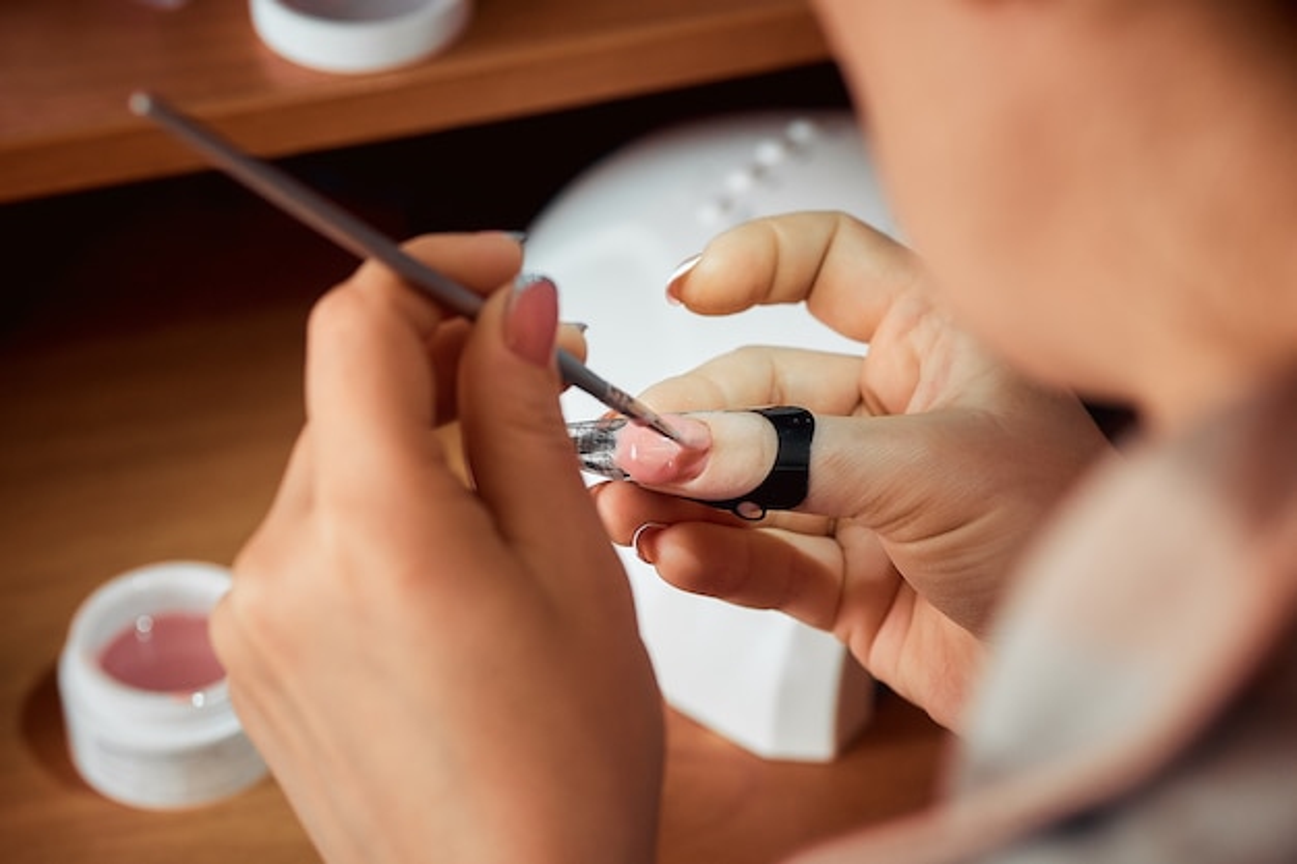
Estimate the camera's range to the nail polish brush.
18.9in.

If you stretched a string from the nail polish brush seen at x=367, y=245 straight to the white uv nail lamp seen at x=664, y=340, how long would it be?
9.5in.

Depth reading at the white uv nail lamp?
28.1in.

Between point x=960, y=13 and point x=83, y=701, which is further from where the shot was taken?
Point x=83, y=701.

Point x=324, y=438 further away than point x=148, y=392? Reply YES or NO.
NO.

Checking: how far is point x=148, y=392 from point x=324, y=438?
13.3in.

